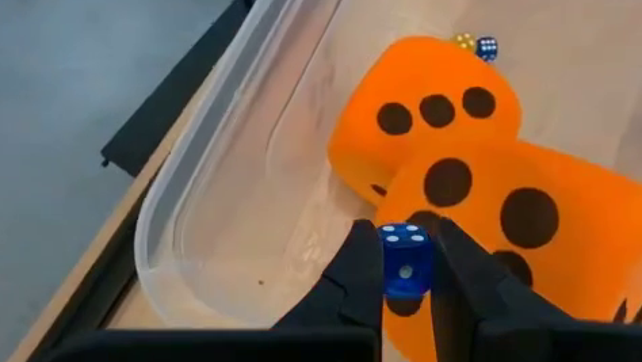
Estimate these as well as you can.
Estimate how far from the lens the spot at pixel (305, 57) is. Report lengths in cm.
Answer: About 32.2 centimeters from the camera.
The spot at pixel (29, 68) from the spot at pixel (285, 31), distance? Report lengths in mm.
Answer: Roughly 1015 millimeters in a straight line.
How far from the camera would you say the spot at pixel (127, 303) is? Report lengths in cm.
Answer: It's roughly 27.2 centimeters from the lens.
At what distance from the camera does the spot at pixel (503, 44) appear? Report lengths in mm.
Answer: Maybe 329 millimeters.
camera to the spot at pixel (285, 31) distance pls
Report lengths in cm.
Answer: Around 32.3 centimeters.
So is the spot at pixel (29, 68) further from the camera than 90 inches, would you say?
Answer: no
